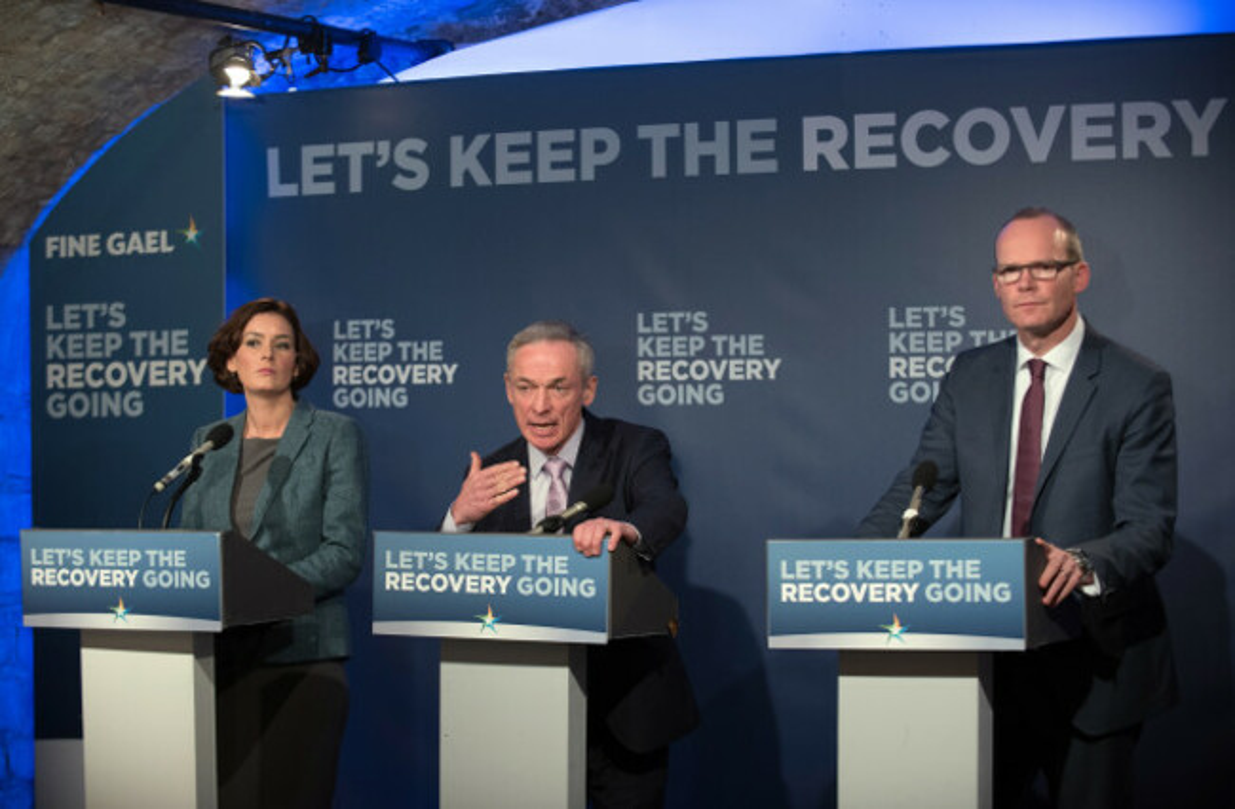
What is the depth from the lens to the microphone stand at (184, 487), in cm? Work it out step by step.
Opposite edges: (201, 455), (161, 527)
Physical span across the line of sight: about 19.4 cm
Span in the image = sqrt((201 - 161)^2 + (527 - 455)^2) = 82 px
Focal length: about 1480 px
Depth = focal length * physical span / span in the image = 1480 * 19.4 / 82 = 350.1 cm
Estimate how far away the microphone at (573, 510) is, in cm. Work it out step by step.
Opposite edges: (533, 534), (612, 488)
Physical span across the line of sight: about 18.9 cm
Span in the image = sqrt((612 - 533)^2 + (534 - 488)^2) = 91 px
Depth = focal length * physical span / span in the image = 1480 * 18.9 / 91 = 307.4 cm
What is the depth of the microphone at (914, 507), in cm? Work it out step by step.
Opposite edges: (929, 460), (909, 538)
Physical span across the line of sight: about 16.6 cm
Span in the image = sqrt((929 - 909)^2 + (538 - 460)^2) = 81 px
Depth = focal length * physical span / span in the image = 1480 * 16.6 / 81 = 303.3 cm
